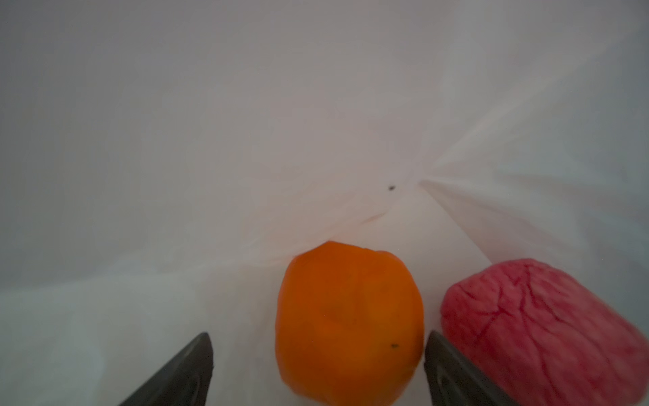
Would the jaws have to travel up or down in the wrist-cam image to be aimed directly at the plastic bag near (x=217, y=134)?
up
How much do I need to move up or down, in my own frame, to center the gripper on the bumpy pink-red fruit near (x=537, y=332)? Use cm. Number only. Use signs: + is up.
0.6
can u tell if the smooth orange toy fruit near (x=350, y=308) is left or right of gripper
right
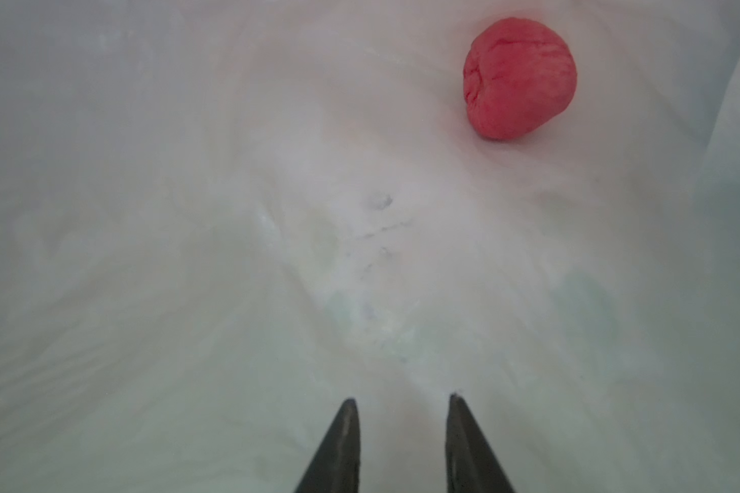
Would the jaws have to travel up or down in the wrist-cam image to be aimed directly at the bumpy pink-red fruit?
up
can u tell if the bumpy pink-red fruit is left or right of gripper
right
